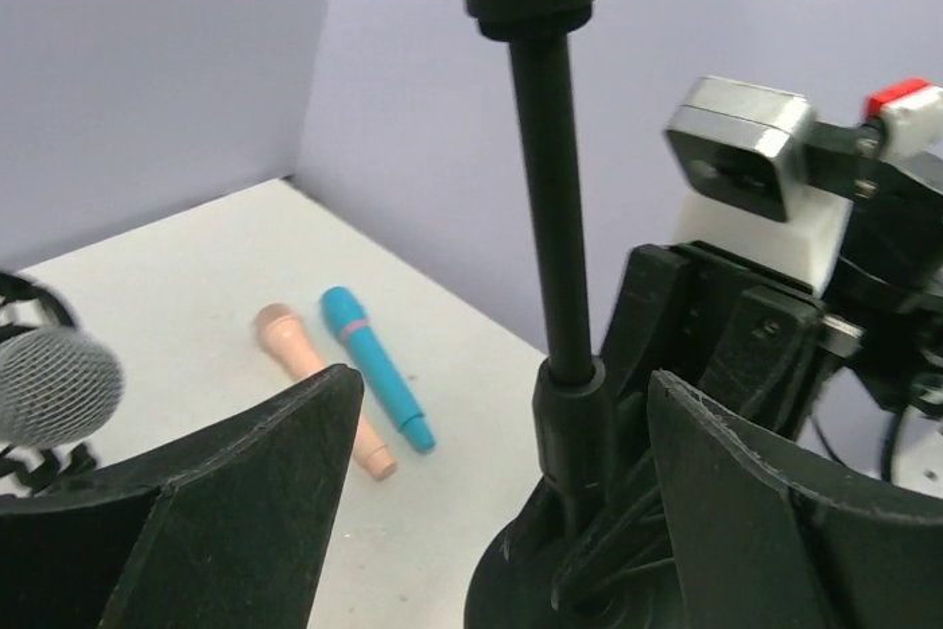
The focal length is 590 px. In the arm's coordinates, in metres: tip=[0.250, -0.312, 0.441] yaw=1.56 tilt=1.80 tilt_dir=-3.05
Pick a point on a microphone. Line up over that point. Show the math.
Microphone: at (38, 376)
Going straight down, the gripper lands at: (500, 379)
Error right in the image ≈ -0.154 m
Error up in the image ≈ 0.060 m
Image right, in the arm's axes = (cos(yaw), sin(yaw)) = (cos(1.56), sin(1.56)) = (0.011, 1.000)
Image up, in the arm's axes = (-sin(yaw), cos(yaw)) = (-1.000, 0.011)
Move = error right · image right + error up · image up = -0.154 · (0.011, 1.000) + 0.060 · (-1.000, 0.011) = (-0.062, -0.153) m
Target = tip + move = (0.250, -0.312) + (-0.062, -0.153) = (0.188, -0.465) m
Distance to move = √((-0.062)² + (-0.153)²) = 0.165 m
Lined up before moving (within 0.02 m)? 0.165 ≥ 0.02, so no
